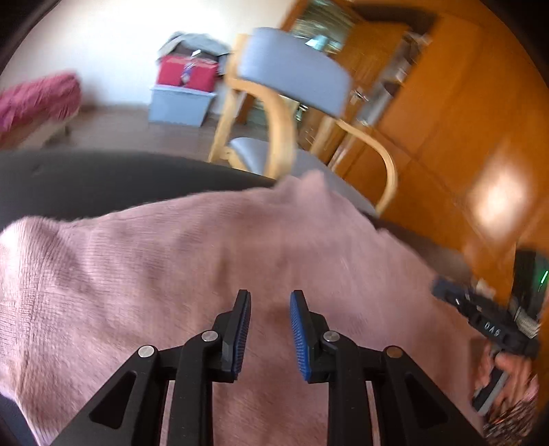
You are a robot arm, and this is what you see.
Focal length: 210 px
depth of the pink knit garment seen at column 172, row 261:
5.3 in
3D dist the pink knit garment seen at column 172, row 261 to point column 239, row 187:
5.8 in
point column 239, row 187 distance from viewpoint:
10.0 in
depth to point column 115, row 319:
3.7 in
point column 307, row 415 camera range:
3.8 in
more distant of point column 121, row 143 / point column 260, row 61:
point column 121, row 143
